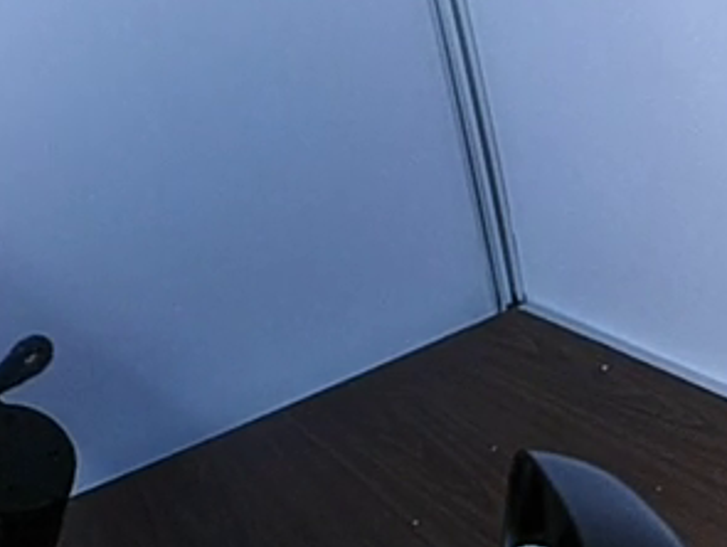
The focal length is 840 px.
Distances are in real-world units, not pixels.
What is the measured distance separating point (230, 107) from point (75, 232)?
20.3 cm

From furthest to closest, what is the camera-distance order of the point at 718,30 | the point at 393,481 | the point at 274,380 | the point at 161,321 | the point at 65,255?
1. the point at 274,380
2. the point at 161,321
3. the point at 65,255
4. the point at 393,481
5. the point at 718,30

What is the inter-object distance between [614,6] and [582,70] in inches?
3.32

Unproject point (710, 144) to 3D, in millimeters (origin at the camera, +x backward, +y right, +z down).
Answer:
(-649, 287, -110)

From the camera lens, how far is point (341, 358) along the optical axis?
3.145ft

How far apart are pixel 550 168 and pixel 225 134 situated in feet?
1.130

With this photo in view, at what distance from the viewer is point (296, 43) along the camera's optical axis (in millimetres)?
863

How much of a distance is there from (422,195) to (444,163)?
0.047 m

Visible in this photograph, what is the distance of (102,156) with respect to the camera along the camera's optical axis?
800 millimetres

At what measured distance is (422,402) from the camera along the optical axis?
0.813m

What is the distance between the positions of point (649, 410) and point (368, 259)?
1.235 ft

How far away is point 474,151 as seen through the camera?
0.970m

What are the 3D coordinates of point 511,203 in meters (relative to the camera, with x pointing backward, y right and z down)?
(-0.974, 0.174, -0.083)

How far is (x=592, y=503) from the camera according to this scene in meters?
0.089

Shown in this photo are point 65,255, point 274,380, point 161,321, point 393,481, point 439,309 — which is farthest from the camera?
point 439,309

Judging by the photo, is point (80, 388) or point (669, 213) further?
point (80, 388)

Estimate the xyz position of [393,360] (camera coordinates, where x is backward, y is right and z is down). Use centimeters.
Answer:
(-91.2, 3.2, 9.6)

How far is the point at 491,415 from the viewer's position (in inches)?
29.81

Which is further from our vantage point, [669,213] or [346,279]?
[346,279]

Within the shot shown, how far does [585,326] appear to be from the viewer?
909 millimetres

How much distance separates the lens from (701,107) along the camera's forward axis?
647mm

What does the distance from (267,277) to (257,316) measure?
44 millimetres

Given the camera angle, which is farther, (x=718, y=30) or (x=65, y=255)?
(x=65, y=255)
